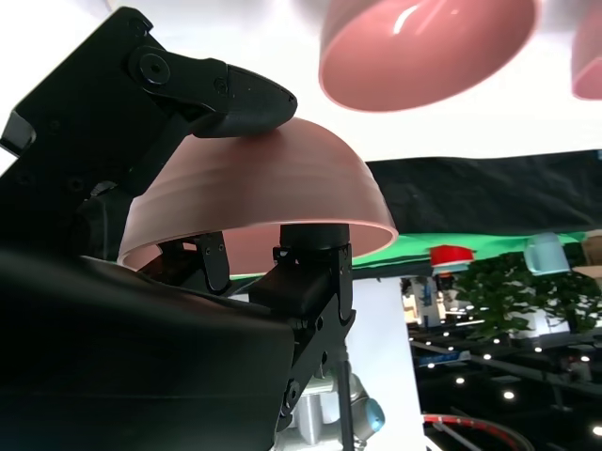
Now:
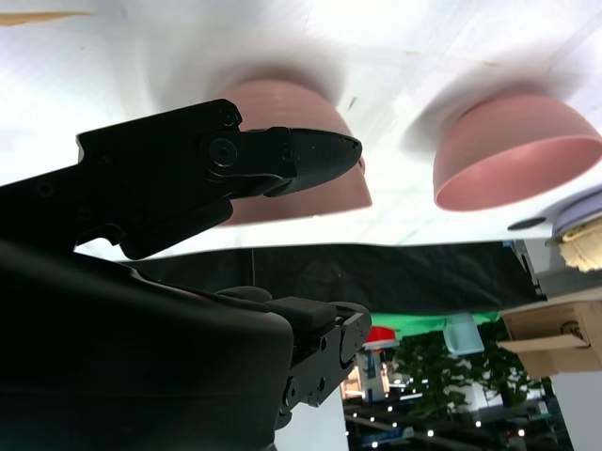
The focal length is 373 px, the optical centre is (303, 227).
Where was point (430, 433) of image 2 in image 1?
[487, 357]
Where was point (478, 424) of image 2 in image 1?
[538, 349]
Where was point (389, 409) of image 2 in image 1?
[446, 334]
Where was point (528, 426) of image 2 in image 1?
[592, 352]
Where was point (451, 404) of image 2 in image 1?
[512, 330]
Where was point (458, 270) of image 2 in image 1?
[544, 187]
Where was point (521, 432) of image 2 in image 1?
[585, 358]
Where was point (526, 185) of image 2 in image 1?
out of view
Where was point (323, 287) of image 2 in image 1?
[398, 208]
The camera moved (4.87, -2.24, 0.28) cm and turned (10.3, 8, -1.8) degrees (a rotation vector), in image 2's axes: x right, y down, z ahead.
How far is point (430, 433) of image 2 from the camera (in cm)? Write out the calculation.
Match in image 1: (487, 357)
Lens distortion: small
With the camera's turn undone = (487, 357) rotated by (-10.3, -8, 1.8) degrees = (433, 433)
Shift in x = 433 - 430 = 3 px, too small to triangulate
Depth ≈ 469.9 cm
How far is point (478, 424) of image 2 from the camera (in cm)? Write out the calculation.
Match in image 1: (538, 349)
Lens distortion: small
With the camera's turn undone = (538, 349) rotated by (-10.3, -8, 1.8) degrees = (481, 423)
Shift in x = 481 - 478 = 3 px, too small to triangulate
Depth ≈ 461.2 cm
